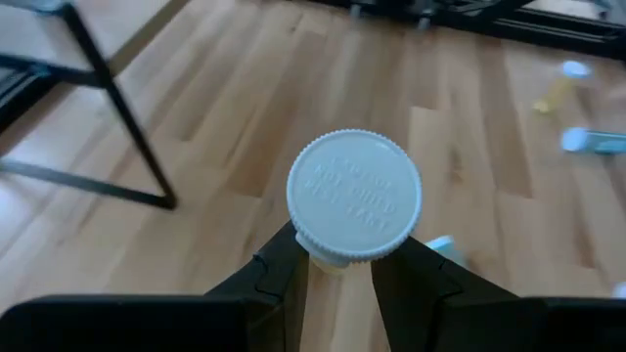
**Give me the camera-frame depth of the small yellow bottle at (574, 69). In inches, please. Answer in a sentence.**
The distance between the lens and the small yellow bottle at (574, 69) is 13.7in.

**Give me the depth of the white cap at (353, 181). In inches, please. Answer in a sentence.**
The distance between the lens and the white cap at (353, 181) is 2.7in.

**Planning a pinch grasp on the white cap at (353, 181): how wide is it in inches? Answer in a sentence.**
To grasp the white cap at (353, 181), the gripper must open about 1.1in.

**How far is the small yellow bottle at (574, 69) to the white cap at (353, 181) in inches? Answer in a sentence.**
Measured point to point, the small yellow bottle at (574, 69) and the white cap at (353, 181) are 16.3in apart.

